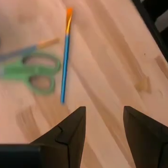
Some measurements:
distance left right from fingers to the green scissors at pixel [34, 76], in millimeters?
Left: 112 millimeters.
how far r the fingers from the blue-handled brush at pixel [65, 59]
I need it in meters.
0.192 meters.
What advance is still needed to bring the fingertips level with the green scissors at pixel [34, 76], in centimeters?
15.9 centimeters.
